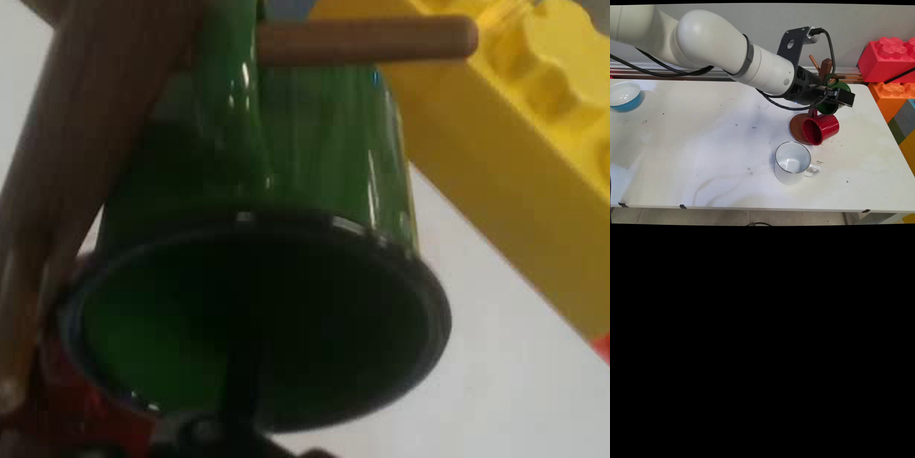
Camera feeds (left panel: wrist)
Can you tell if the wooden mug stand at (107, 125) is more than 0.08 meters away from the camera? Yes.
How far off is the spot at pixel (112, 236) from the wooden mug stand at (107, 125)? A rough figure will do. ~0.02 meters.
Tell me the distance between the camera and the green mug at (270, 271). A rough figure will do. ~0.25 meters.
